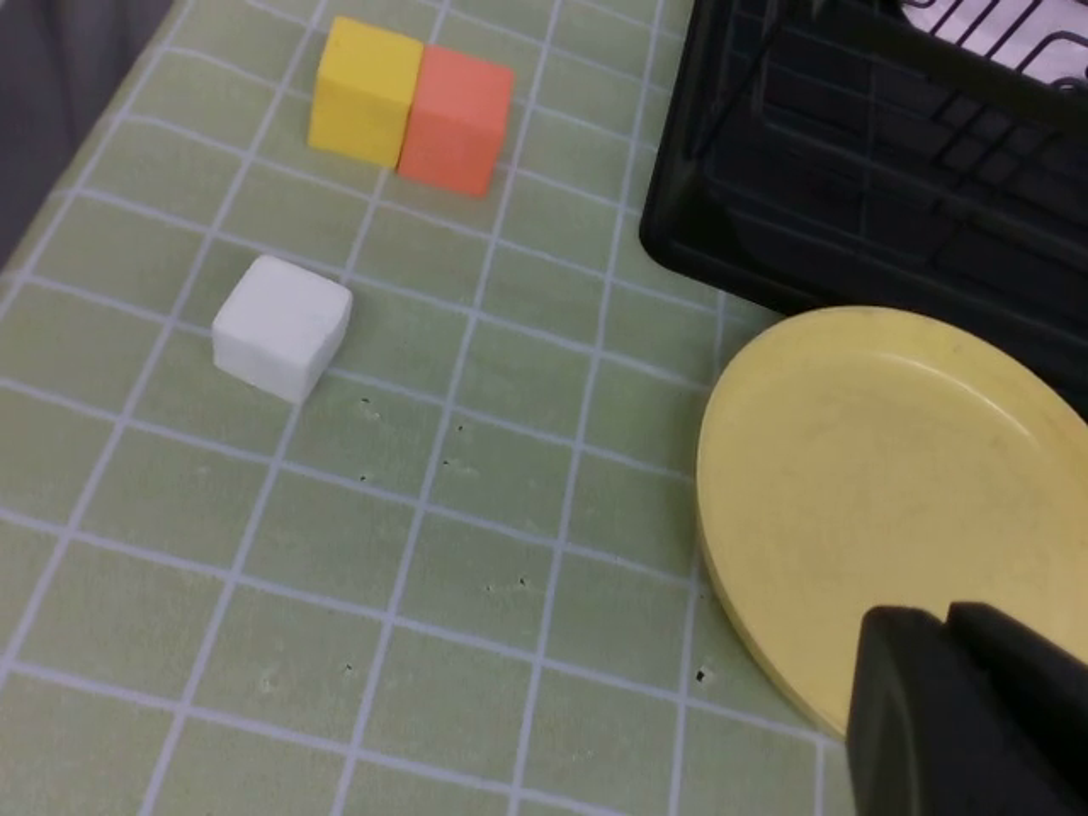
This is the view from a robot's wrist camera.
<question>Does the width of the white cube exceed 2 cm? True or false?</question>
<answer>true</answer>
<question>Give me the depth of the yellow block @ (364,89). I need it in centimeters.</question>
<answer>Estimated at 38.7 cm.</answer>
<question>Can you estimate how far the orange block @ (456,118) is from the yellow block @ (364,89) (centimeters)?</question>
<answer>Just about 3.6 cm.</answer>
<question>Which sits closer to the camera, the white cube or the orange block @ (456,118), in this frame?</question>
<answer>The white cube is closer.</answer>
